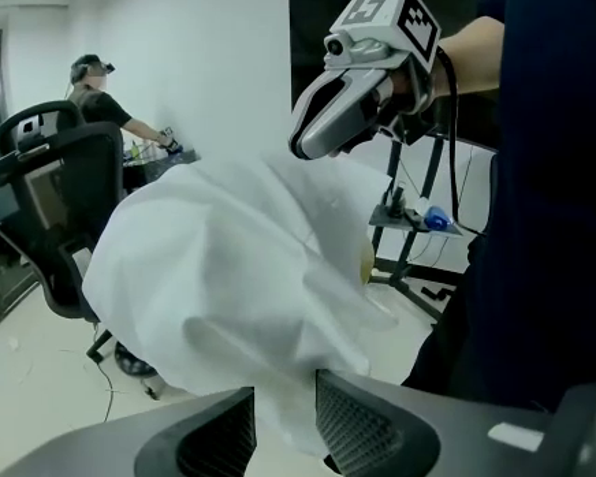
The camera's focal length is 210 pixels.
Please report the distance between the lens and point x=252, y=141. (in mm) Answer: Around 1349mm.
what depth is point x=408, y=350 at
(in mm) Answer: Around 946mm.
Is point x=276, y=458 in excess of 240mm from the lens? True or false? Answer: True.
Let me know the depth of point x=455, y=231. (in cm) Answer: Around 84.4cm.
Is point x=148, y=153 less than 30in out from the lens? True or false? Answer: False.
